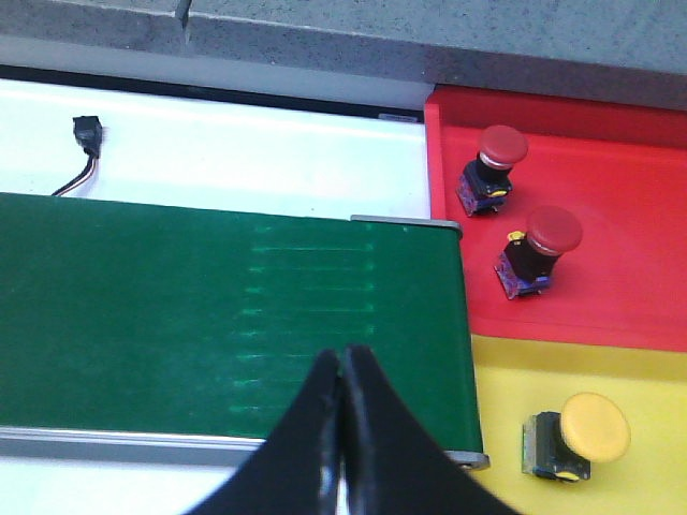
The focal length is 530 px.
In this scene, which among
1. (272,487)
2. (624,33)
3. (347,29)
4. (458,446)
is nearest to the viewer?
(272,487)

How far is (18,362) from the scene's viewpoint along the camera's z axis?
0.29m

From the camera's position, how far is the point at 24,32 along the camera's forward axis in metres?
0.44

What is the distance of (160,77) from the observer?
1.660 ft

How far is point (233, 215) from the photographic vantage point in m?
0.36

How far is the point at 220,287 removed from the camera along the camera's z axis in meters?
0.33

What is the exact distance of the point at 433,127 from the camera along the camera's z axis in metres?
0.48

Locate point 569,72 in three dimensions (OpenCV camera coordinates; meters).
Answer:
(0.195, -0.147, 0.452)

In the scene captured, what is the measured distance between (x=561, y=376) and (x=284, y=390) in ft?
0.70

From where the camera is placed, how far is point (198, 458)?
314 millimetres

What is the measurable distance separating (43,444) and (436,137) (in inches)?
14.50

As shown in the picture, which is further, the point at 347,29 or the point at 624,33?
the point at 624,33

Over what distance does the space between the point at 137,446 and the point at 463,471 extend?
10.72 inches

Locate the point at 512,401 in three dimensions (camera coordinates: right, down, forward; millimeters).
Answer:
(122, 110, 375)

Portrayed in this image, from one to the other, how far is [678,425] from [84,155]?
0.51m

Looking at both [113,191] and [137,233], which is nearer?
[137,233]

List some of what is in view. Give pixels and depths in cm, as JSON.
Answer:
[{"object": "belt", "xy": [215, 311], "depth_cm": 31.9}, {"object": "yellow tray", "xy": [644, 472], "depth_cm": 35.5}, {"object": "red tray", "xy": [634, 291], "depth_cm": 43.3}]

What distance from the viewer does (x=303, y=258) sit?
344mm
